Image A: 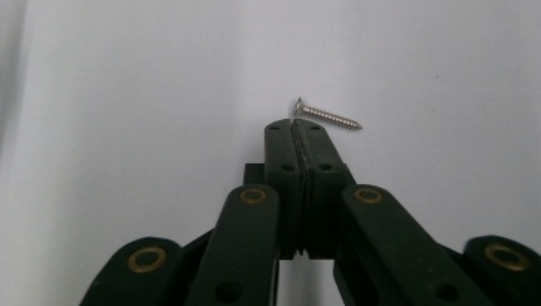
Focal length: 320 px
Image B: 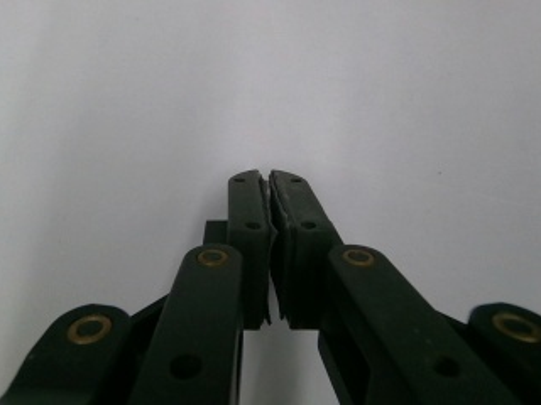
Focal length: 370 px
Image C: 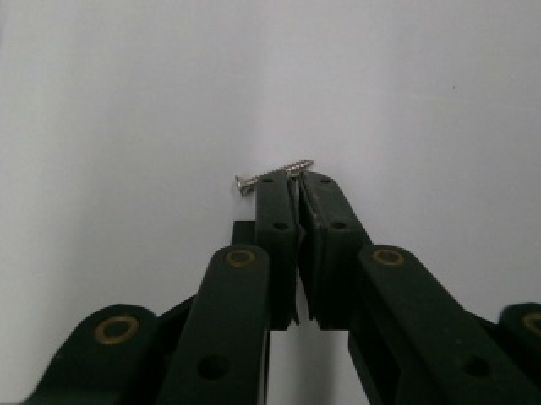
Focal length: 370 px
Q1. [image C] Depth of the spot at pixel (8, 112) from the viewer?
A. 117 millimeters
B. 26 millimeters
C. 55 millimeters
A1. A. 117 millimeters

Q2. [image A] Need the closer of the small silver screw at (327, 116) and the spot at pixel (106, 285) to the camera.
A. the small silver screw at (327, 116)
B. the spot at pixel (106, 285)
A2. B. the spot at pixel (106, 285)

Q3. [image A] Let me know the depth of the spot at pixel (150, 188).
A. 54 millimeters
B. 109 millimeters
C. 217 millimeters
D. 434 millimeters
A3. B. 109 millimeters

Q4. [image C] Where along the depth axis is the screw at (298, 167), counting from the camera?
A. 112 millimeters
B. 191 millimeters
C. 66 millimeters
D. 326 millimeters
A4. A. 112 millimeters

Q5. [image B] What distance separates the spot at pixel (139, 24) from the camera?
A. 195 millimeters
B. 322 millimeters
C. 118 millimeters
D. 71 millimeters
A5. C. 118 millimeters

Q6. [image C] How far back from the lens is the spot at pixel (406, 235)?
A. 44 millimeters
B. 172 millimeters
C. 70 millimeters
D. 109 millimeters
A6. D. 109 millimeters

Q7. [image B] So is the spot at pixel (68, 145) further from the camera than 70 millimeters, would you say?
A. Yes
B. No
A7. A. Yes

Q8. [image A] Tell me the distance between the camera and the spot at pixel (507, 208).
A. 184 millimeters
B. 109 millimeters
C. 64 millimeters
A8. B. 109 millimeters

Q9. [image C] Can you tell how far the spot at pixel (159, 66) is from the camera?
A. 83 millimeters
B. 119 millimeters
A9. B. 119 millimeters

